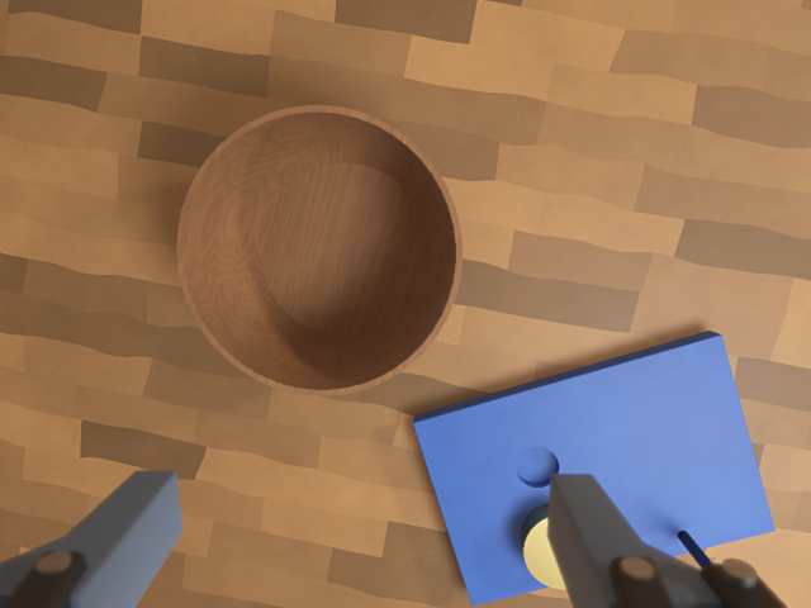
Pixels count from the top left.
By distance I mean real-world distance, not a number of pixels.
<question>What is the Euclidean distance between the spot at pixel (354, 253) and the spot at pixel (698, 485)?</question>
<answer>10.8 inches.</answer>
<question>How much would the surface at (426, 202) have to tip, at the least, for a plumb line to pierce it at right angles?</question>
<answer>69 degrees.</answer>
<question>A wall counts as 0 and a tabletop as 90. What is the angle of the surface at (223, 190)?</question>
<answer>5 degrees.</answer>
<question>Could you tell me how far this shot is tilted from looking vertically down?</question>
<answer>8 degrees.</answer>
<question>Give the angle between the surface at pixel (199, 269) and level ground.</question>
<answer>88 degrees.</answer>
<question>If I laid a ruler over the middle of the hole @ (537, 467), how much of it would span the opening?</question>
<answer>1.1 inches.</answer>
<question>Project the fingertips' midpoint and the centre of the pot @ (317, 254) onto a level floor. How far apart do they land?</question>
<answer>2.8 inches.</answer>
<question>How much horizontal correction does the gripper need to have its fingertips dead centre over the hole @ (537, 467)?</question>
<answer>4.9 inches.</answer>
